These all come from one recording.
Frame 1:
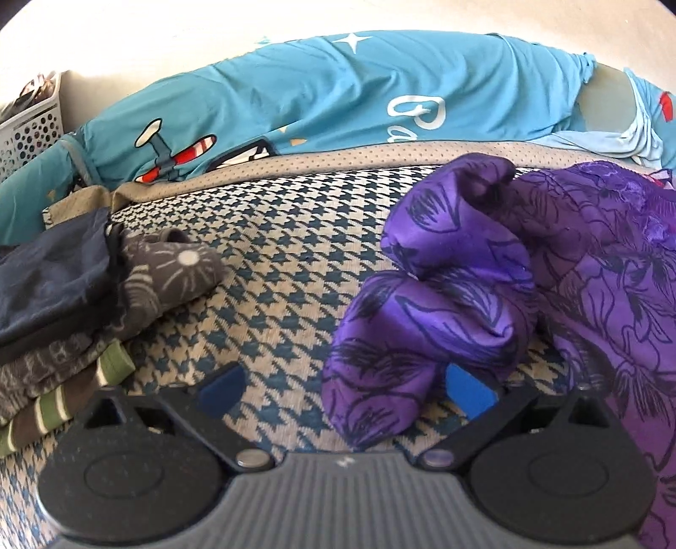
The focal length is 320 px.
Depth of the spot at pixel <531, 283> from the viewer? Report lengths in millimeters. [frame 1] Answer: 161 mm
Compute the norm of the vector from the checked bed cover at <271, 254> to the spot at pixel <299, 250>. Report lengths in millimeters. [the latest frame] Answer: 25 mm
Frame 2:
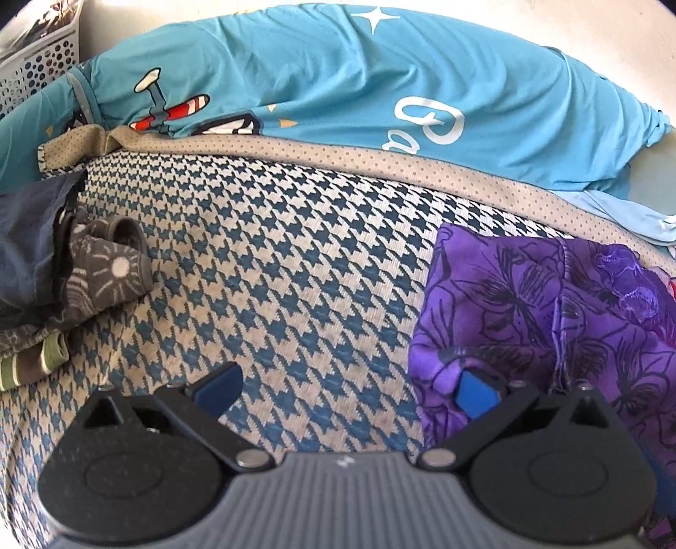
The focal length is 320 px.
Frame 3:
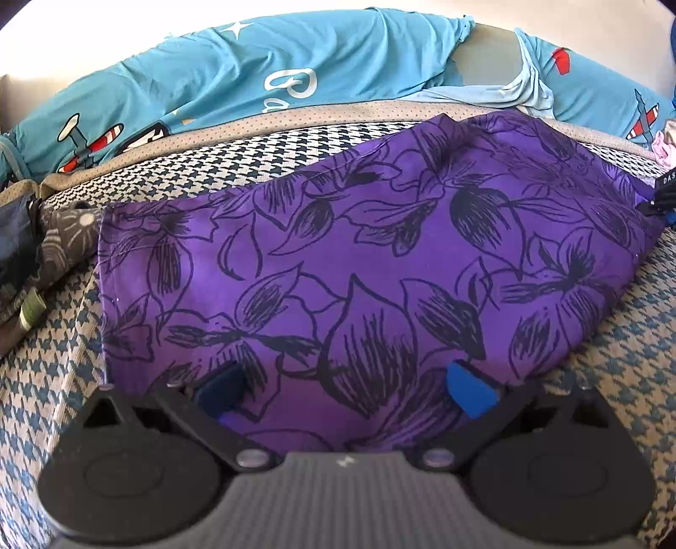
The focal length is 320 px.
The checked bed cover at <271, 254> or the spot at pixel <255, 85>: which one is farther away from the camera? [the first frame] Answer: the spot at pixel <255, 85>
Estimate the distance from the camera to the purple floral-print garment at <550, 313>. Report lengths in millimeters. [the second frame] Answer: 187 mm
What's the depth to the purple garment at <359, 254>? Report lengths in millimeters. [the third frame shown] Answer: 200 mm
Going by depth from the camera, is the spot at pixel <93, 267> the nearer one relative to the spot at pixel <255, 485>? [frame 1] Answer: no
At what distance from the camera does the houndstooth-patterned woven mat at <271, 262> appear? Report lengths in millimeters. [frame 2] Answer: 242 mm
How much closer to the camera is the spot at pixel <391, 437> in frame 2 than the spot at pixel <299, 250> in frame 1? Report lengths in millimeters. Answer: 85 mm
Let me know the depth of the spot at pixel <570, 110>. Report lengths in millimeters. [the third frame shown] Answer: 388 mm
